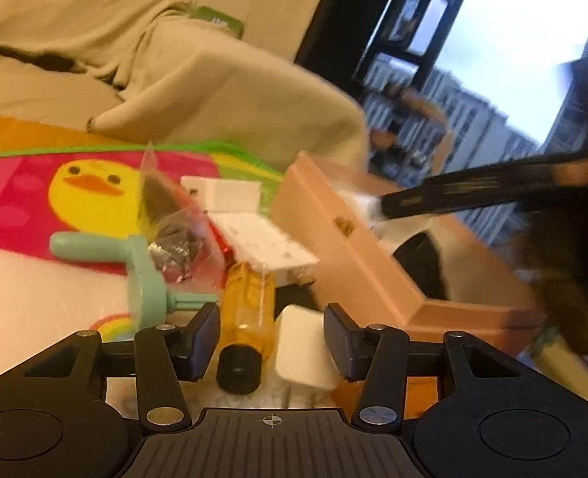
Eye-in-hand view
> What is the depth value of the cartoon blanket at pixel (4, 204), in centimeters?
That's 17 centimeters.
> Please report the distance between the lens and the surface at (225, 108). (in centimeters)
Somewhere near 39 centimeters.
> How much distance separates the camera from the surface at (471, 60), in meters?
Around 2.28 meters.
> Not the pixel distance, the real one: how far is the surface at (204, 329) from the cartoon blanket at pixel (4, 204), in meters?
Around 0.17 meters, point to point.
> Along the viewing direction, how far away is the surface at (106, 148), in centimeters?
30 centimeters or so.
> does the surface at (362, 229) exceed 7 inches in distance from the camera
yes
